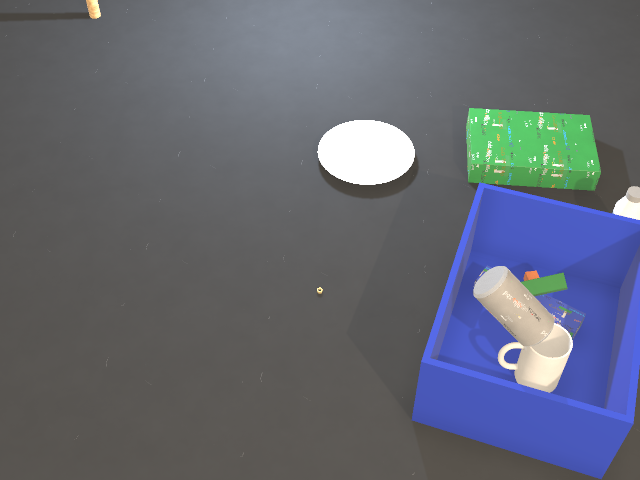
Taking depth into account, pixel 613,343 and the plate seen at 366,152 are 64 centimetres apart.
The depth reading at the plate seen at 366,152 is 171 centimetres.
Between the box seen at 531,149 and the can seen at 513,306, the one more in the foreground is the can.
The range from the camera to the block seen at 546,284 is 138 centimetres.
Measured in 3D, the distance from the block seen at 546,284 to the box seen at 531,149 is 38 centimetres.
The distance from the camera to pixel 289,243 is 154 centimetres.
